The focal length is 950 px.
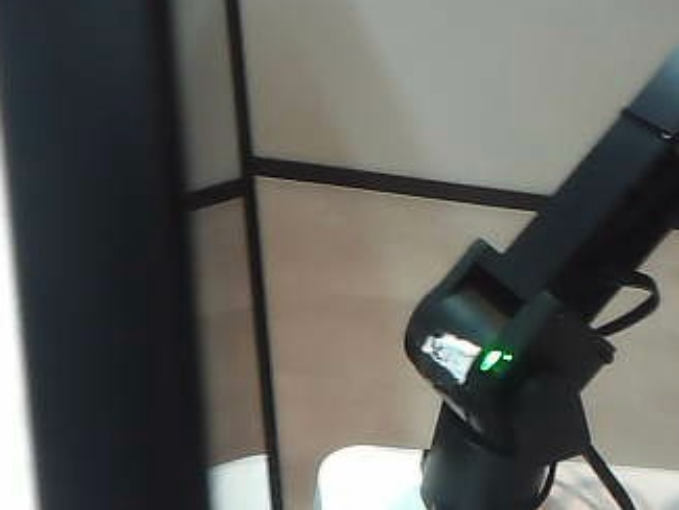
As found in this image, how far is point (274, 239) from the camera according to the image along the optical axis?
2.162 metres

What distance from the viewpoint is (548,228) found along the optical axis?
42.7 centimetres

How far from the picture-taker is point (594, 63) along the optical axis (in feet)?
7.466

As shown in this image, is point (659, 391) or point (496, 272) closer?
point (496, 272)

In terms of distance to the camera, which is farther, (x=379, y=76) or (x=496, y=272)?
(x=379, y=76)

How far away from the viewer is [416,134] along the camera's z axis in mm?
2370

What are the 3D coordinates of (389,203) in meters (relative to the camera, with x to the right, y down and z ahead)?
(0.128, -0.131, 2.423)

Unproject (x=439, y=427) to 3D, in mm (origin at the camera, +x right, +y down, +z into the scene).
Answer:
(51, 88, 487)

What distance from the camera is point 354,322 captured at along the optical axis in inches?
75.91

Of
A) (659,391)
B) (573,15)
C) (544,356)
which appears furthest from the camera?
(573,15)

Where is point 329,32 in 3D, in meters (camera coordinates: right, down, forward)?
(-0.025, -0.522, 2.218)

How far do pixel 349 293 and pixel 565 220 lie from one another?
1601 millimetres

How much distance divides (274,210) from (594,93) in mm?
829

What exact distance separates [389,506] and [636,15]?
1963 mm

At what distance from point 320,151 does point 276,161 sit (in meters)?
0.114

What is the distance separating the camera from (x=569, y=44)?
7.383 ft

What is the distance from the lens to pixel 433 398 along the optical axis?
69.57 inches

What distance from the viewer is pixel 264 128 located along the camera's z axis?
2351 millimetres

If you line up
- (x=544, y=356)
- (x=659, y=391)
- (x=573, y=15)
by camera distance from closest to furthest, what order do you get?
(x=544, y=356), (x=659, y=391), (x=573, y=15)

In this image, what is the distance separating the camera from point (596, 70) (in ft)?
7.501

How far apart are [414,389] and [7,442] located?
134.0cm

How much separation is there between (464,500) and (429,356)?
8.2 centimetres
